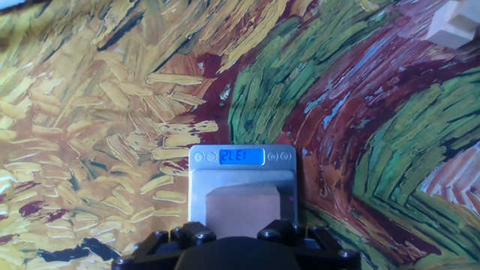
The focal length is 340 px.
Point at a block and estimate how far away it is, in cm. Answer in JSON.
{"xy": [445, 34], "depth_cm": 30.9}
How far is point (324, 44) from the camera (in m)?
0.34
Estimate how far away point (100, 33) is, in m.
0.35
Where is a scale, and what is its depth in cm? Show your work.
Pixel: (256, 168)
Edges: (189, 186), (296, 186)
Span in the image = 296 - 189 = 107 px
True span ≈ 10.1 cm
Distance = focal length × true span / span in the image = 340 × 10.1 / 107 = 32.1 cm
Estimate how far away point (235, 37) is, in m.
0.34
